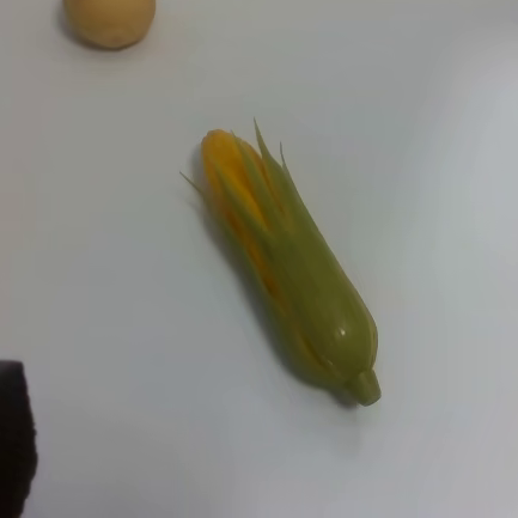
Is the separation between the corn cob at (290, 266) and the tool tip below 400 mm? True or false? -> true
